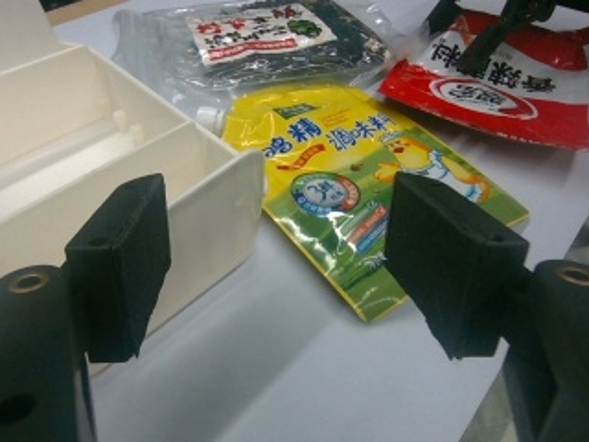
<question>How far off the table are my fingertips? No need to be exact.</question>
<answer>0.12 meters</answer>
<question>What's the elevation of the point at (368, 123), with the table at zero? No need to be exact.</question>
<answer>0.02 meters</answer>
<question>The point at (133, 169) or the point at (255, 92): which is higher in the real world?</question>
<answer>the point at (133, 169)</answer>
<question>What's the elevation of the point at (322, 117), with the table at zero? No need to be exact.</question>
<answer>0.02 meters</answer>
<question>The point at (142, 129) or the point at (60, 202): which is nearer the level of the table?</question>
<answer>the point at (142, 129)</answer>
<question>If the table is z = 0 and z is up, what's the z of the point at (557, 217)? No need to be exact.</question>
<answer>0.00 meters</answer>
